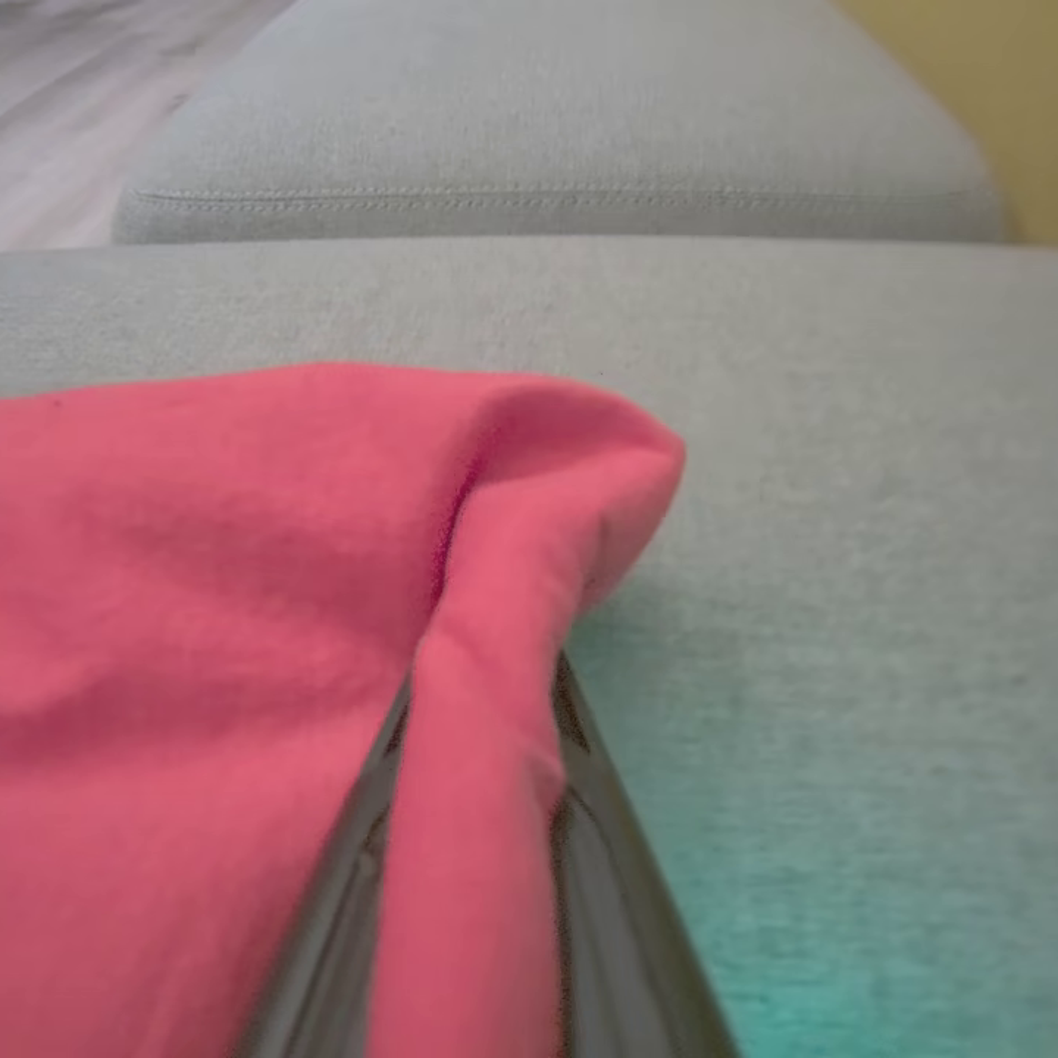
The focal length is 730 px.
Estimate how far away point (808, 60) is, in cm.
47.5
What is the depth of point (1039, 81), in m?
0.418
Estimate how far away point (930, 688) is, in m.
0.129
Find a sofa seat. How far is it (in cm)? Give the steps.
Location: (409, 115)
Opposite edges: (168, 121), (951, 119)
Size in pixels = sqrt((951 - 168)**2 + (121 - 119)**2) = 783 px
Actual size ~ 49.5 cm
Depth = focal length * actual size / size in pixels = 730 * 49.5 / 783 = 46.1 cm
